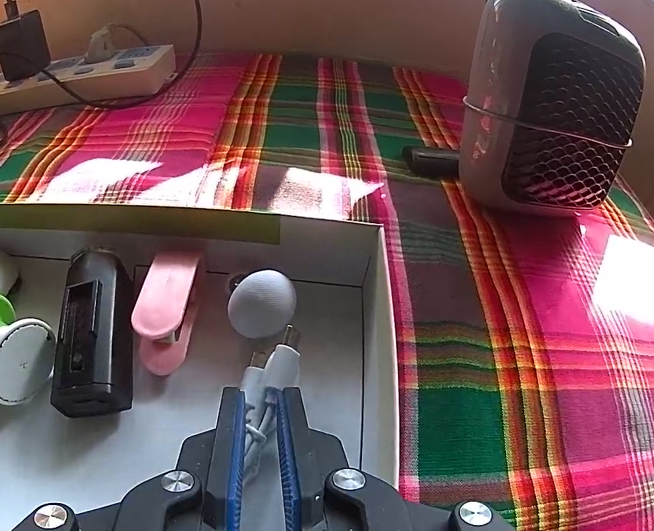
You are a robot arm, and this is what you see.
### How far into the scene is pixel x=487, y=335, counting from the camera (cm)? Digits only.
16.7

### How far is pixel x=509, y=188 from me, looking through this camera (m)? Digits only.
0.207

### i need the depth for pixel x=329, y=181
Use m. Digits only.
0.225

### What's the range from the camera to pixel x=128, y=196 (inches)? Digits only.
7.9

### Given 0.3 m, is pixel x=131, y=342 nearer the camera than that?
Yes.

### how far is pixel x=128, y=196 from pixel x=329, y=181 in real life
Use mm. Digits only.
110

